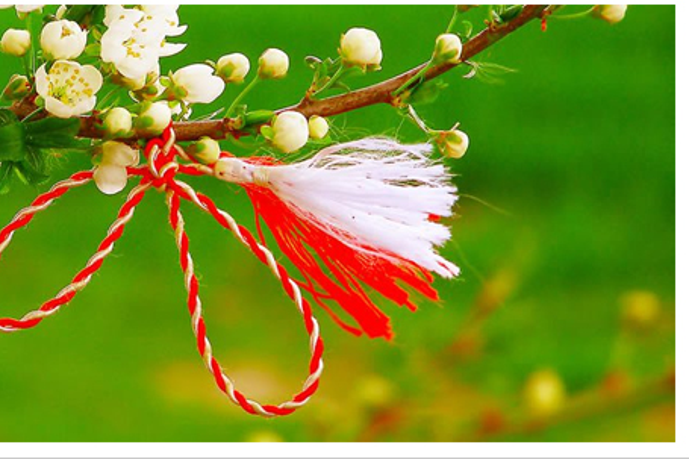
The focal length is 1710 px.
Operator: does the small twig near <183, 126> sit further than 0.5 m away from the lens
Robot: No.
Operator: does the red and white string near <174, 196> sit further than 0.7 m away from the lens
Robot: No.
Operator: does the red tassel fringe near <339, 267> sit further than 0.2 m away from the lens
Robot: Yes.
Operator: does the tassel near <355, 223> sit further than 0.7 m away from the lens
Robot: No.
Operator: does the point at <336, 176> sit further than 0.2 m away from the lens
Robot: Yes.
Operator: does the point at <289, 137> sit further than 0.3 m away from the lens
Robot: Yes.
